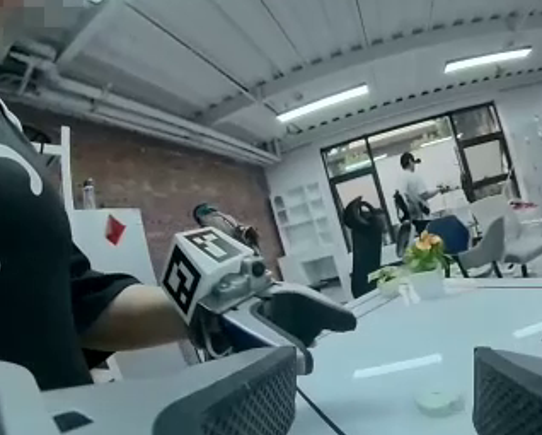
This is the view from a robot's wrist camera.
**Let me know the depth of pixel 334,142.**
Approximately 407.3 centimetres.

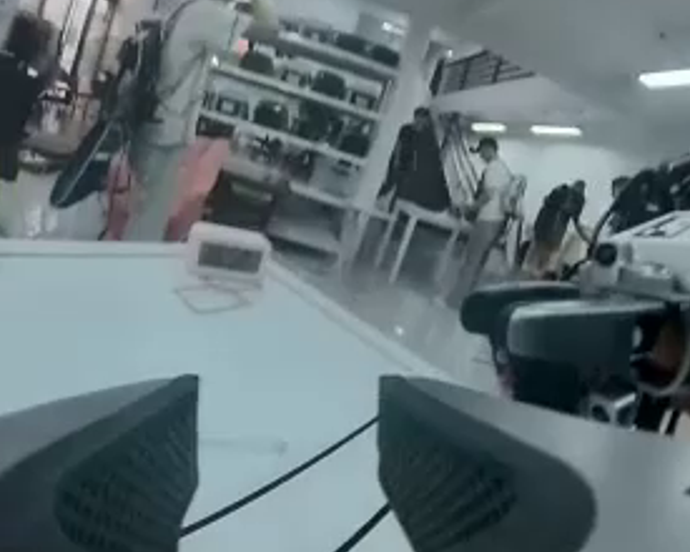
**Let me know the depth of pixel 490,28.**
Approximately 303.8 centimetres.

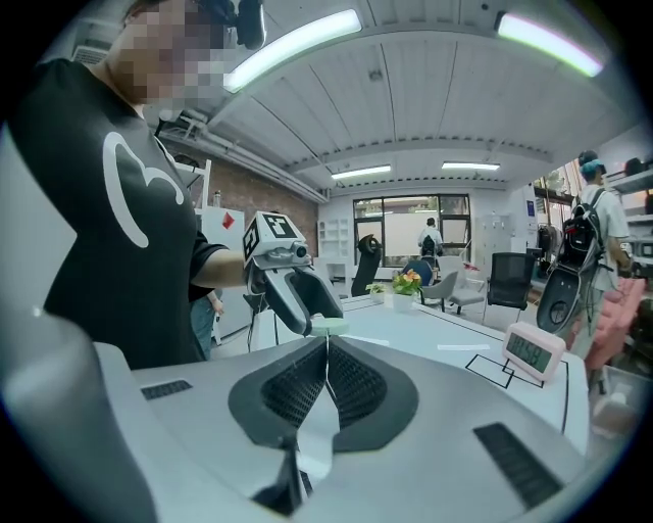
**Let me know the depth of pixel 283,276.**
Approximately 20.9 centimetres.

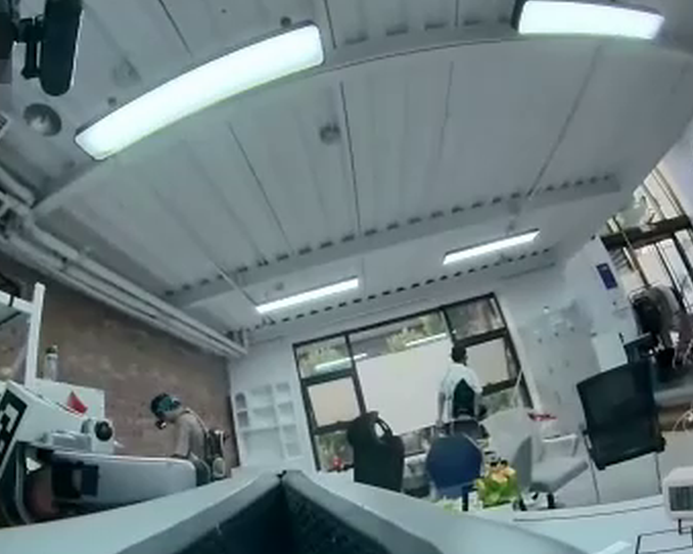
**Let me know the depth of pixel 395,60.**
Approximately 146.6 centimetres.

